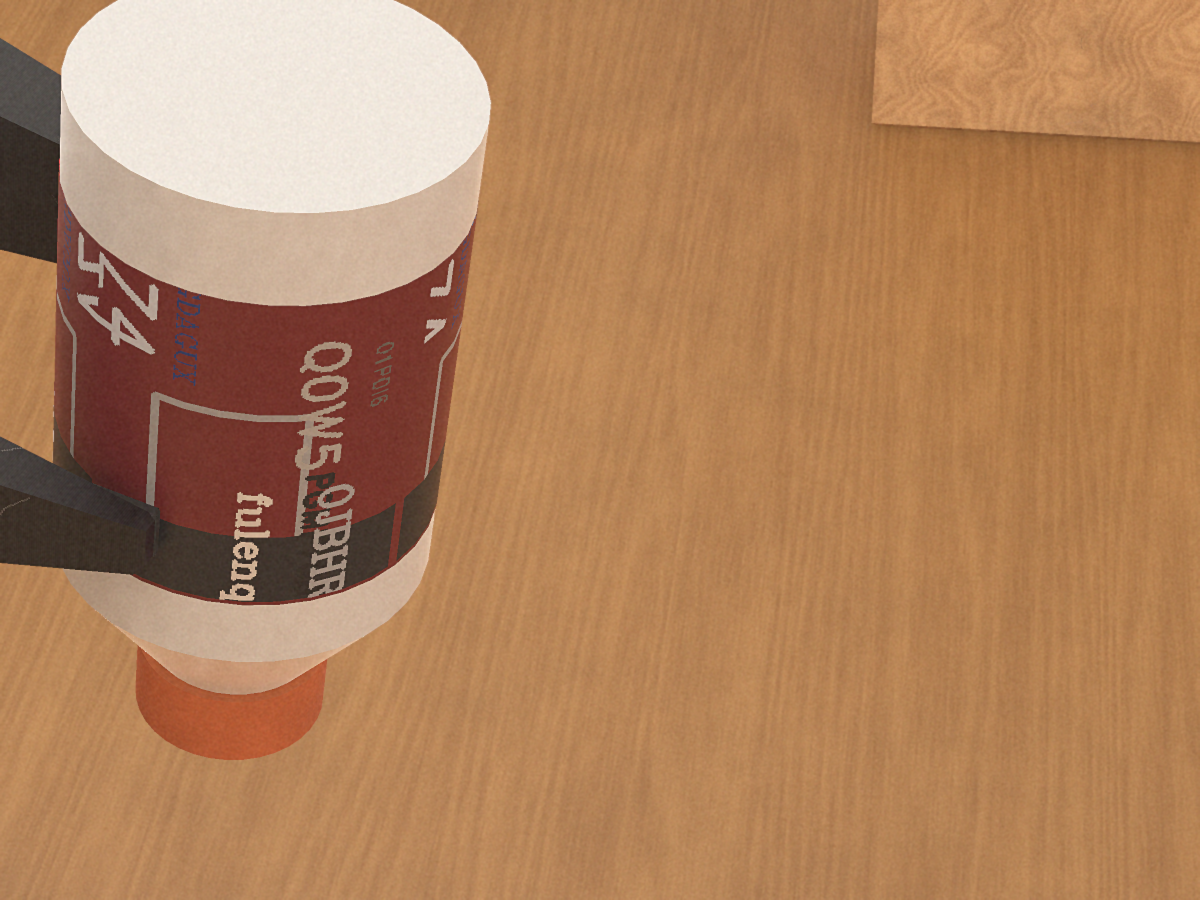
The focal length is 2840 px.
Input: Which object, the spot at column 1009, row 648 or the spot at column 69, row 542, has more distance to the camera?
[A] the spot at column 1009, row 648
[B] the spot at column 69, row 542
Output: [A] the spot at column 1009, row 648
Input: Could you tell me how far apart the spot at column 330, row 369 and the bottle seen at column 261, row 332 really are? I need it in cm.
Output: 1.2 centimeters.
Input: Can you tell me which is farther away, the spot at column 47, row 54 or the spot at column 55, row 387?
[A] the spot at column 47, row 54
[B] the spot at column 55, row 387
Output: [A] the spot at column 47, row 54
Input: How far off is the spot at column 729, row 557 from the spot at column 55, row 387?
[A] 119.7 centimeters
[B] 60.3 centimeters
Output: [A] 119.7 centimeters
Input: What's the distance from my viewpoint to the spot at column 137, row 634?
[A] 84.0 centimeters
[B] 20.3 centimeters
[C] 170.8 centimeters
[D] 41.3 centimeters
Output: [D] 41.3 centimeters
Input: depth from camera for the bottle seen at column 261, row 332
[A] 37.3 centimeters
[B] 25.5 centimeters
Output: [A] 37.3 centimeters
